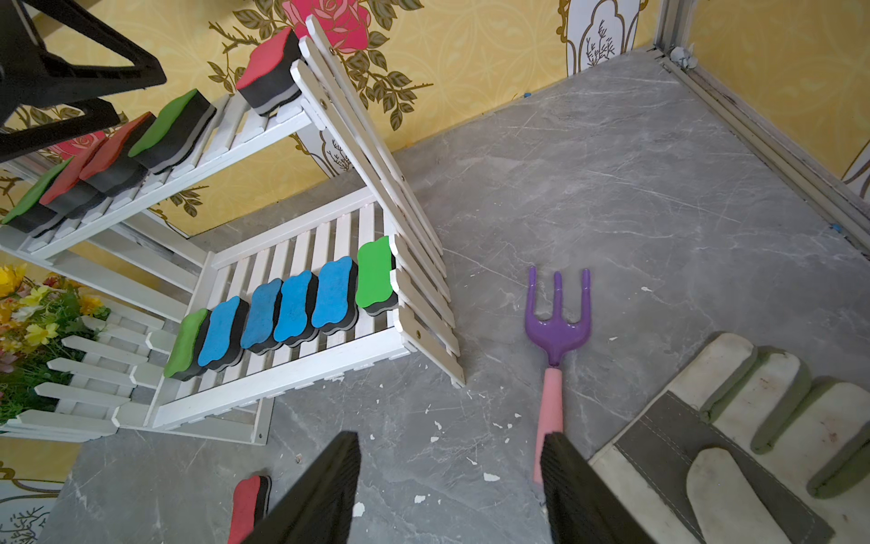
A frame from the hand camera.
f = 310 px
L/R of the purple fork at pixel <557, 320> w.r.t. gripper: Right
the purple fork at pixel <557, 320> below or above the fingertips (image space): Above
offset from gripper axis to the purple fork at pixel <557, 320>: 13 centimetres to the right, then 12 centimetres down
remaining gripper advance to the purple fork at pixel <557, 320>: 23 centimetres
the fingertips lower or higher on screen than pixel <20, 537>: Higher
